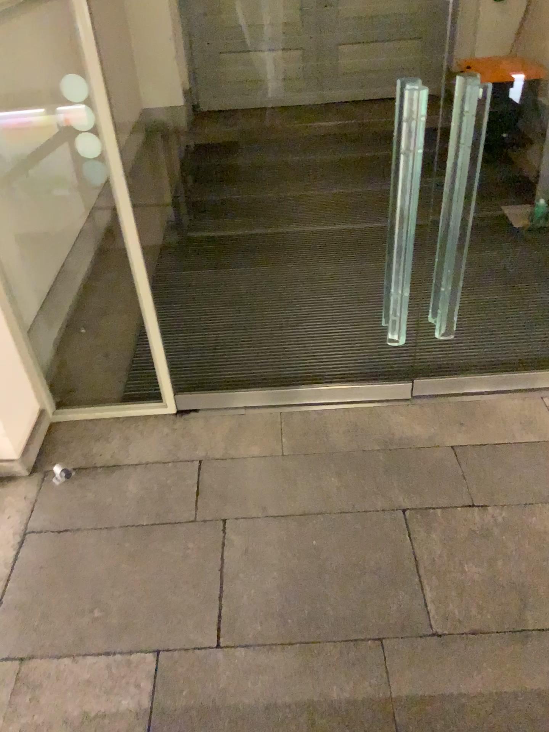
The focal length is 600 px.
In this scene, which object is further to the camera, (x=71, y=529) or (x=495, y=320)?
(x=495, y=320)

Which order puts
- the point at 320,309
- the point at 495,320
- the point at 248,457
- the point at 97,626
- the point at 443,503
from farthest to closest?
the point at 320,309 > the point at 495,320 > the point at 248,457 > the point at 443,503 > the point at 97,626

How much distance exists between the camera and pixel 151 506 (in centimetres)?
270

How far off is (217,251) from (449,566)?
2.98 m

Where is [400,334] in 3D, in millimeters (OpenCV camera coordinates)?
(611, -114, 2902)

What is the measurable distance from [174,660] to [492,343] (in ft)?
7.80

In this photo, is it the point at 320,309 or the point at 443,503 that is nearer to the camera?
the point at 443,503

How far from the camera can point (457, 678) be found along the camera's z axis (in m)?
2.03

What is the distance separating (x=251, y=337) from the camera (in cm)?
370

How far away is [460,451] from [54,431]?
205 centimetres

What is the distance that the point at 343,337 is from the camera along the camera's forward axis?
3623mm

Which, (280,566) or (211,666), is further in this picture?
(280,566)

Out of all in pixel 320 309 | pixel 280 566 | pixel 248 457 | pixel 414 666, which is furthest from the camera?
pixel 320 309

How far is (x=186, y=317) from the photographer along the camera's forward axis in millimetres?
3965

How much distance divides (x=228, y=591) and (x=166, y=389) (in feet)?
3.49

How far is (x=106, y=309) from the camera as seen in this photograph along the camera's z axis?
4.03 metres

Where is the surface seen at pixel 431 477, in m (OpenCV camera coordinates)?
(0.72, 0.54, 2.74)

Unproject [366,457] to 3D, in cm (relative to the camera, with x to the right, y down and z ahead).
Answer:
(44, 47, 286)

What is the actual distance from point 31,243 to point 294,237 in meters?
2.08

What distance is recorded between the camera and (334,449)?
9.57 feet

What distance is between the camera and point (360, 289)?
13.4 feet

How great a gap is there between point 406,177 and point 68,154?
255 cm

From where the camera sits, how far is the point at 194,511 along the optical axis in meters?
2.66
